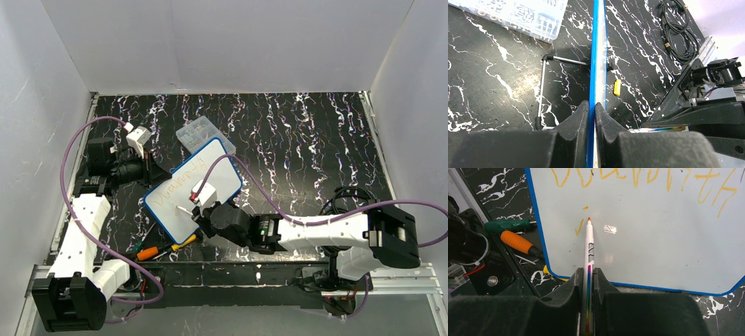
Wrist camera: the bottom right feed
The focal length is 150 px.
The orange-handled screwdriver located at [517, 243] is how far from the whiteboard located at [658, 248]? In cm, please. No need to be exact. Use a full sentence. The real-world distance between the whiteboard located at [658, 248] and the orange-handled screwdriver located at [517, 243] is approximately 24 cm.
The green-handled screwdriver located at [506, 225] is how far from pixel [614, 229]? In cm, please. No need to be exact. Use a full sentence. The real-world distance between pixel [614, 229] and the green-handled screwdriver located at [506, 225] is approximately 22 cm.
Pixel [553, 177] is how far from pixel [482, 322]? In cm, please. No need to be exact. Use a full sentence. The real-world distance between pixel [482, 322] and pixel [553, 177] is approximately 16 cm.
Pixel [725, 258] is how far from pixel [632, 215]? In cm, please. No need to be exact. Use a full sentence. The real-world distance between pixel [632, 215] and pixel [725, 258] is approximately 14 cm.
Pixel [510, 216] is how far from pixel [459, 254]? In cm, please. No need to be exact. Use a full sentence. The real-world distance between pixel [459, 254] and pixel [510, 216] is approximately 12 cm.
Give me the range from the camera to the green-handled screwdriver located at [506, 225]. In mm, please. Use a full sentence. From the viewpoint of this photo, the green-handled screwdriver located at [506, 225] is 291 mm away.
